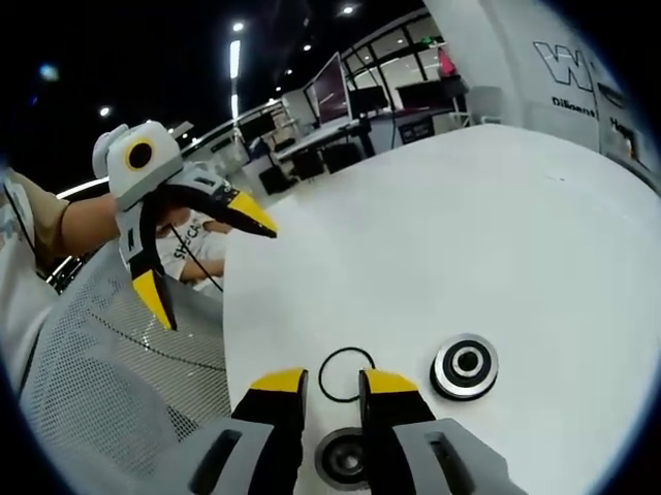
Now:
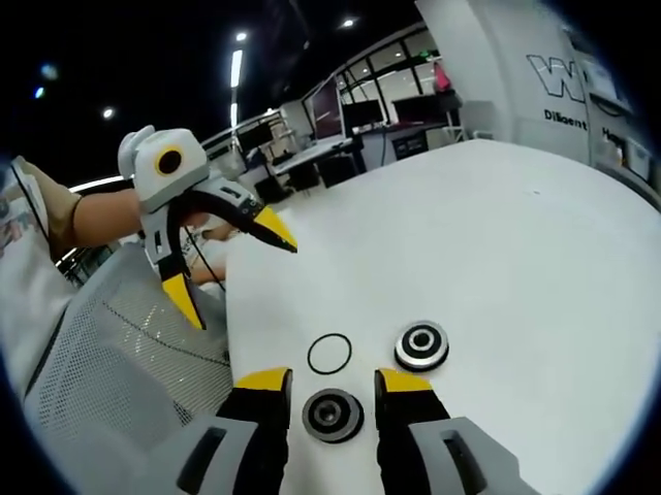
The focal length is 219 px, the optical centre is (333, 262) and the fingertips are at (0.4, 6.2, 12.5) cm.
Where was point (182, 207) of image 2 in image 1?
[157, 203]
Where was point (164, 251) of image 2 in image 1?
[136, 248]
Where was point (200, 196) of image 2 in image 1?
[175, 189]
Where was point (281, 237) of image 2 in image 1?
[258, 222]
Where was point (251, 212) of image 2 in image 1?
[225, 199]
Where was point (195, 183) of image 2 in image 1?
[169, 176]
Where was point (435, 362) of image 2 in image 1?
[482, 390]
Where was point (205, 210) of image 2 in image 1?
[182, 205]
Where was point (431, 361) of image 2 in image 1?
[478, 390]
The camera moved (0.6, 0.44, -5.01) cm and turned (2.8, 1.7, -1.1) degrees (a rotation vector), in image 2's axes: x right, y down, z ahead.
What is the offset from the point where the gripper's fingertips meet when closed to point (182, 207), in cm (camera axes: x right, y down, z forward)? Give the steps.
Match in image 1: (157, 203)
Lens distortion: too large to triangulate
Estimated depth ≈ 18.4 cm
Right of the camera ≈ -15.7 cm
Down from the camera ≈ -5.7 cm
Offset = (right, down, depth) - fingertips = (-15.7, -5.7, 18.4) - (0.4, 6.2, 12.5) = (-16.1, -11.9, 5.9) cm
Between the fingers? no
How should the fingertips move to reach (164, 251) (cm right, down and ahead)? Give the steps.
Match in image 1: (136, 248)
Lens distortion: too large to triangulate
Estimated depth ≈ 14.6 cm
Right of the camera ≈ -14.3 cm
Down from the camera ≈ -1.0 cm
Offset = (right, down, depth) - fingertips = (-14.3, -1.0, 14.6) - (0.4, 6.2, 12.5) = (-14.7, -7.2, 2.1) cm
Between the fingers? no
